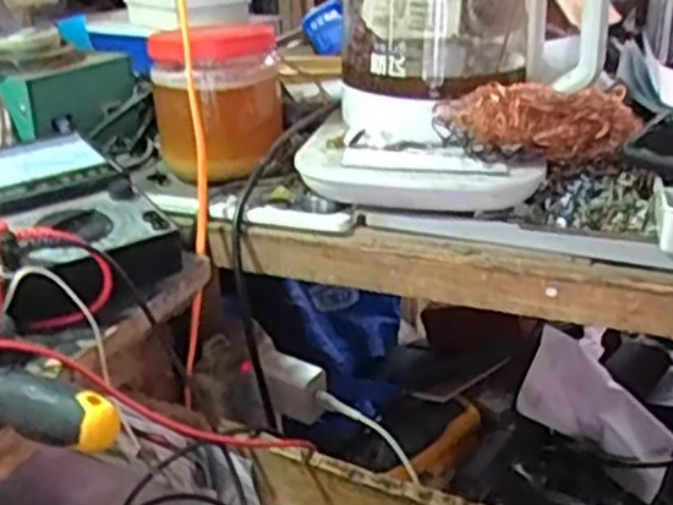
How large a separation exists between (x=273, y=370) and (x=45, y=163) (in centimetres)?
21.6

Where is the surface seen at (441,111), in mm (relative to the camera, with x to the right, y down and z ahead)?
(68, -91, 545)

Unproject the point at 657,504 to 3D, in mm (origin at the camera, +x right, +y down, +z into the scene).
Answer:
(304, 238, 789)

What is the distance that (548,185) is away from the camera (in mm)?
554

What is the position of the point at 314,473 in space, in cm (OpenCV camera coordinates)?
(-1.3, 12.9, 48.8)

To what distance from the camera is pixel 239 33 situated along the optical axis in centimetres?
61.0

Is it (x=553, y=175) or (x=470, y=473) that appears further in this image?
(x=470, y=473)

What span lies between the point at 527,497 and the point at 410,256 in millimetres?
360

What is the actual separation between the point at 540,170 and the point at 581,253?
6.4 centimetres

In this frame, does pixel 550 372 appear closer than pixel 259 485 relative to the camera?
No

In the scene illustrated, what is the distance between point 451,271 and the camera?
1.693ft

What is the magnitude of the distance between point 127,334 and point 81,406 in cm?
11.4

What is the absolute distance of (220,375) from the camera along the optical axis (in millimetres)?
621

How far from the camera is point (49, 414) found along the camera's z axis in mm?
374

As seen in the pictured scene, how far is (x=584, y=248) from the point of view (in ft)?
1.65

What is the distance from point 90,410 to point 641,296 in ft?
0.99

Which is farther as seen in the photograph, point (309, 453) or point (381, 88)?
point (381, 88)

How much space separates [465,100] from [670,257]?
0.16 metres

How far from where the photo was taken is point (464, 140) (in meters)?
0.55

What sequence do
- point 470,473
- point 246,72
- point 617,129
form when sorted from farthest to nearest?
point 470,473 > point 246,72 > point 617,129

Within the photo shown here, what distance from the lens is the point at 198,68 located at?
59.2 cm

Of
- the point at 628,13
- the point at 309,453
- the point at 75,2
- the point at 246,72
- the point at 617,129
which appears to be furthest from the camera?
the point at 628,13

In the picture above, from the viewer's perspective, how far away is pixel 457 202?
0.53 m
